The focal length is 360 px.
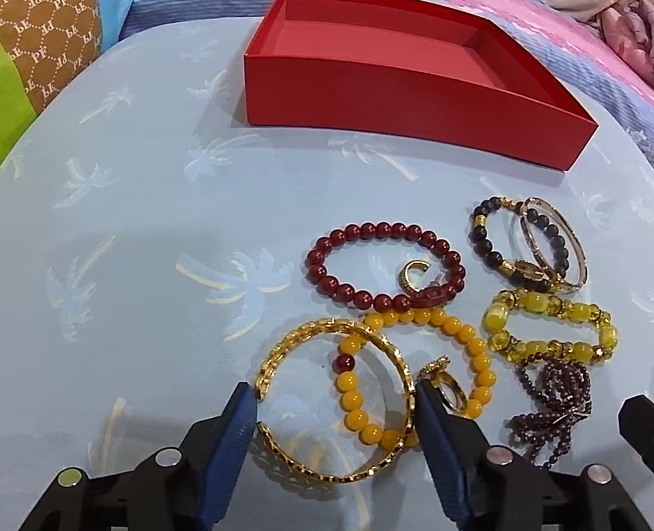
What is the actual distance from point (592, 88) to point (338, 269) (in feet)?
1.86

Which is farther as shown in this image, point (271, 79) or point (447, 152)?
point (447, 152)

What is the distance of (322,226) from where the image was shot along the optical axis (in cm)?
16.8

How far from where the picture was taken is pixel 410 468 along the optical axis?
0.365 ft

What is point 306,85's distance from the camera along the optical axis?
0.18 m

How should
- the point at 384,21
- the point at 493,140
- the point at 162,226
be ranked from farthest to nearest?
the point at 384,21 → the point at 493,140 → the point at 162,226

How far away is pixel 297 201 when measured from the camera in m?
0.17

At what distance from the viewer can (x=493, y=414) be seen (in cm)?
12.5

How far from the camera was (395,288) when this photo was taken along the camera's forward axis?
15.3cm

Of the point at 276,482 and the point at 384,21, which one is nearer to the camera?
the point at 276,482

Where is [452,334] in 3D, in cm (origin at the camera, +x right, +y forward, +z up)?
(5.3, 14.2, -2.9)

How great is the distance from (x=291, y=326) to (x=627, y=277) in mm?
221

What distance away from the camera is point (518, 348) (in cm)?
13.7

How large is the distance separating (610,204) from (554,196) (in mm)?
71

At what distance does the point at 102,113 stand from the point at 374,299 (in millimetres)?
240

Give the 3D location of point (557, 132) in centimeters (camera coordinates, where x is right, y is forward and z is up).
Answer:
(15.8, 19.7, 9.5)

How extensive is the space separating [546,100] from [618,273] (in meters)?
0.16

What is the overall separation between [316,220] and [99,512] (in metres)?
0.15

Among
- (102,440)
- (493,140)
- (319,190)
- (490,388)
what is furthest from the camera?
(493,140)

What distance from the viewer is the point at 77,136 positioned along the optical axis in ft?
0.64

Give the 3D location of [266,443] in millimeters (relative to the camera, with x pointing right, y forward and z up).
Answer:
(-21, 109, -60)

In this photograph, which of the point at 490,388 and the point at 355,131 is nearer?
the point at 490,388

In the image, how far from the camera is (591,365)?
0.14 meters
